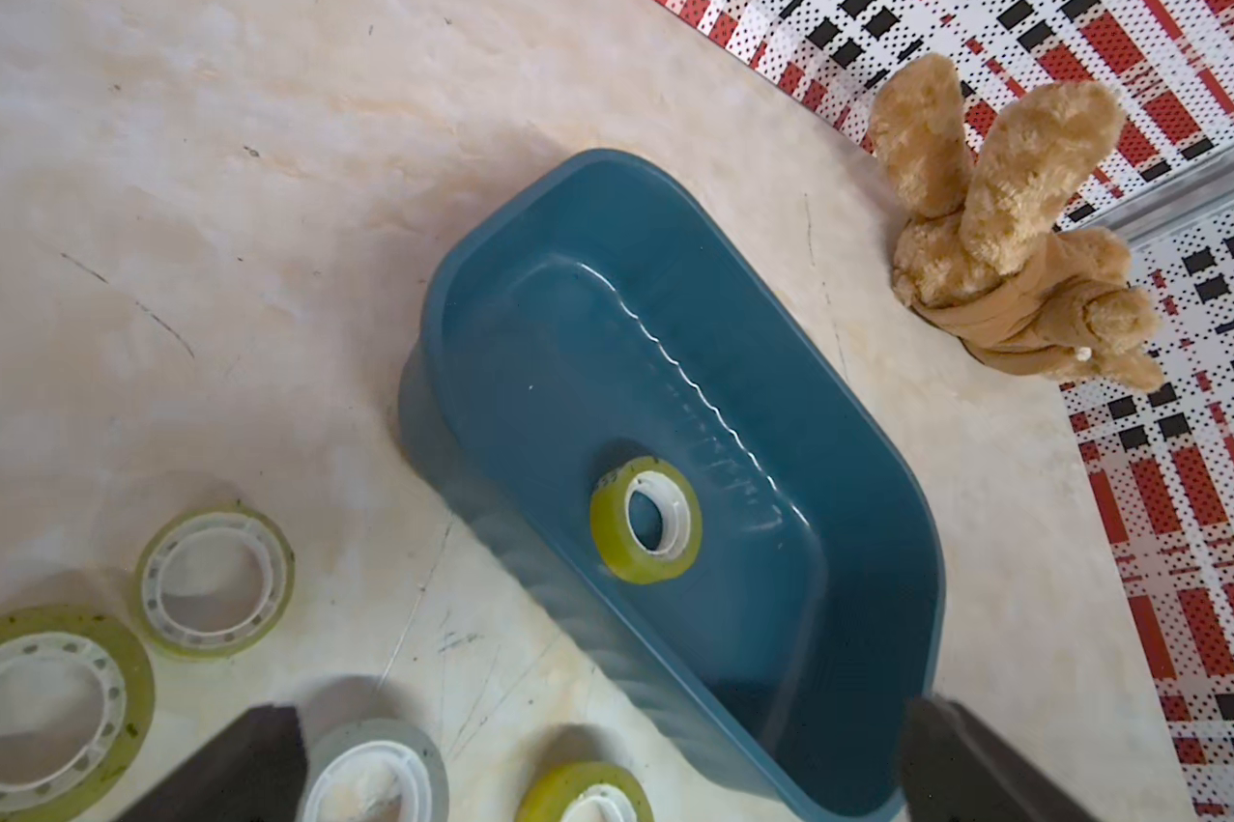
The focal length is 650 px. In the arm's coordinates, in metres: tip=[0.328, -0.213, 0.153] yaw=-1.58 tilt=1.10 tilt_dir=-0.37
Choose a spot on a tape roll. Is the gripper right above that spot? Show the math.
Tape roll: pixel (19, 723)
Spot straight below the gripper: (346, 750)
Error right in the picture: about -0.077 m
Error up in the picture: about 0.005 m
Picture right, in the arm's axes = (cos(yaw), sin(yaw)) = (cos(-1.58), sin(-1.58)) = (-0.009, -1.000)
Picture up, in the arm's axes = (-sin(yaw), cos(yaw)) = (1.000, -0.009)
Move = error right * picture right + error up * picture up = -0.077 * (-0.009, -1.000) + 0.005 * (1.000, -0.009) = (0.006, 0.077) m
Target = tip + move = (0.328, -0.213) + (0.006, 0.077) = (0.334, -0.136) m
Length of the move = sqrt(0.006^2 + 0.077^2) = 0.077 m
Lined up (within 0.02 m)? 0.077 >= 0.02, so no
